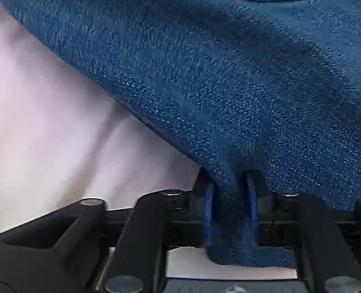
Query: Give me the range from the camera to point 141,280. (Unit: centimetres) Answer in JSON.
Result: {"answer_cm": 6.8}
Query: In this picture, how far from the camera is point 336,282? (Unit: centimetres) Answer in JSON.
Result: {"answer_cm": 6.2}
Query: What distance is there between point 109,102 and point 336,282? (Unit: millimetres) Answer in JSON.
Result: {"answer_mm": 112}
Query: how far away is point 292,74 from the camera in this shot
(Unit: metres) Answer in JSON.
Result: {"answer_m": 0.152}
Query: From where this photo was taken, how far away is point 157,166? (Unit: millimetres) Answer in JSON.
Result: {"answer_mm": 150}
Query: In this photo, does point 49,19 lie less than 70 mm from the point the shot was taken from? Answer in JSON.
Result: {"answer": false}
